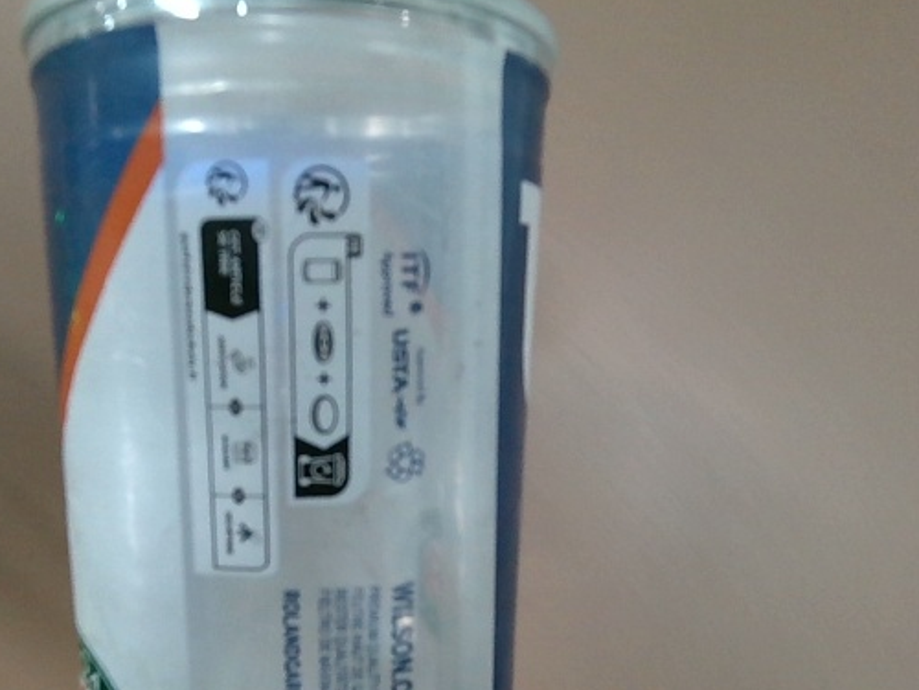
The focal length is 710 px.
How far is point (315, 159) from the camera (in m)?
0.084
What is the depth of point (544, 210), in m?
0.277
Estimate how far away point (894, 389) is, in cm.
26.9
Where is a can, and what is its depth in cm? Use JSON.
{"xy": [294, 164], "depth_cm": 8.4}
